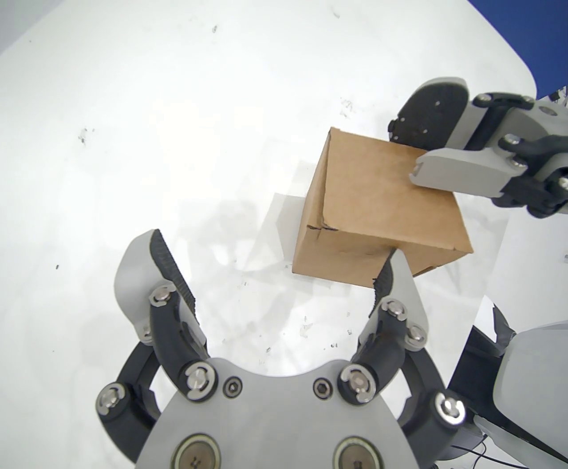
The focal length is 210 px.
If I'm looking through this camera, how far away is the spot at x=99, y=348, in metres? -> 0.164 metres
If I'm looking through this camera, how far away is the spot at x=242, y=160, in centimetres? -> 20.7 centimetres
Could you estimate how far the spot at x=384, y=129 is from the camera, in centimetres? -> 24.9 centimetres
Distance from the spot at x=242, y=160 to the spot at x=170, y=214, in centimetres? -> 8.4 centimetres
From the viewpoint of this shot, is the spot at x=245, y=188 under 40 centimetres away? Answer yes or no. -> yes
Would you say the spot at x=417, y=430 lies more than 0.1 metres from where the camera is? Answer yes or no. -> no
